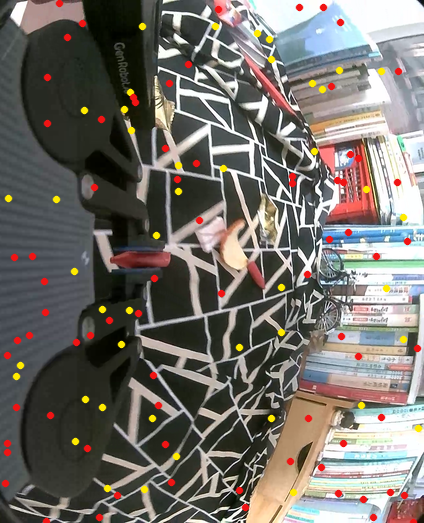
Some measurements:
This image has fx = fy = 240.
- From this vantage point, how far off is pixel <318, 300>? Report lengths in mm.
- 455 mm
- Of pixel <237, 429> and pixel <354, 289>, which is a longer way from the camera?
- pixel <354, 289>
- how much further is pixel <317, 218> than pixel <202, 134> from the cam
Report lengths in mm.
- 152 mm
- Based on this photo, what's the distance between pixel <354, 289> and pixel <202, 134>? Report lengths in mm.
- 411 mm
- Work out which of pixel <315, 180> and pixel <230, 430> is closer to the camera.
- pixel <230, 430>
